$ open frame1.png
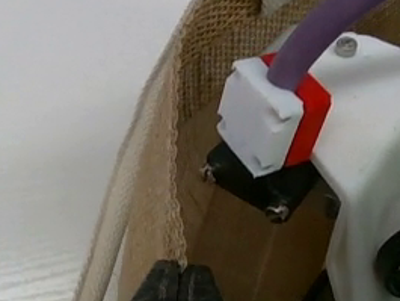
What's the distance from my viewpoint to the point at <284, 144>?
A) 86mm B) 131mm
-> B)
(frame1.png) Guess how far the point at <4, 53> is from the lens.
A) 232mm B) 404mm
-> B)
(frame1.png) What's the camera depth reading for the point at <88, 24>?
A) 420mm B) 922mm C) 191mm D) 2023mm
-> A)
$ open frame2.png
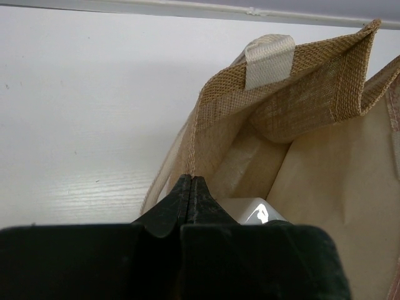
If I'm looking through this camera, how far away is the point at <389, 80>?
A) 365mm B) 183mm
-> B)
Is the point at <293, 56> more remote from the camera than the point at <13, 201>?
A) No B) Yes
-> A)
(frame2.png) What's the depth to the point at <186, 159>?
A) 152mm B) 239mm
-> A)
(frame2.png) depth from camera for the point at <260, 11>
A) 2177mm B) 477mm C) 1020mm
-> B)
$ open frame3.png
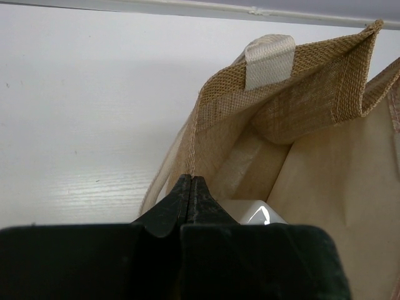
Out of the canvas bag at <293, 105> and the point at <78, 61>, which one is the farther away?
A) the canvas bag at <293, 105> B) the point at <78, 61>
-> B)
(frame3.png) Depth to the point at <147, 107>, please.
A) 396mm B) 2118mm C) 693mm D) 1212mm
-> A)
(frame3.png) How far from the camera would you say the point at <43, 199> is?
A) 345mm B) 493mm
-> A)
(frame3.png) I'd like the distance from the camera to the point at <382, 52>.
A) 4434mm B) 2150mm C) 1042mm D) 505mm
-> D)
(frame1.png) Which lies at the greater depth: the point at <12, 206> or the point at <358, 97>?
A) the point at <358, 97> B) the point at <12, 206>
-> B)
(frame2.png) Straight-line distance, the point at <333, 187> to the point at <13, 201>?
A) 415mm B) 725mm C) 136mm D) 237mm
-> A)
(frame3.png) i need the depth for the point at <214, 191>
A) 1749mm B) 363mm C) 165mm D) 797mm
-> B)
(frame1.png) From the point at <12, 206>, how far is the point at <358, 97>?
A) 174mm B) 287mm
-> B)
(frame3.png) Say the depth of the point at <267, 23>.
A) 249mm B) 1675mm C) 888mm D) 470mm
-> D)
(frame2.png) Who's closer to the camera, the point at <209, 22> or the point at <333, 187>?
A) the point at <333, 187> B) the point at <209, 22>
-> A)
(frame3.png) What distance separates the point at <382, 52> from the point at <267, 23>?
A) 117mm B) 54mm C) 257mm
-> C)
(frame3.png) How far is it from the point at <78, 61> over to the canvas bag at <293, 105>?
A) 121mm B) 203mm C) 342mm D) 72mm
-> C)
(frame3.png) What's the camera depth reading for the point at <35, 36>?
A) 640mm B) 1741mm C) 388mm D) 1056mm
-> C)
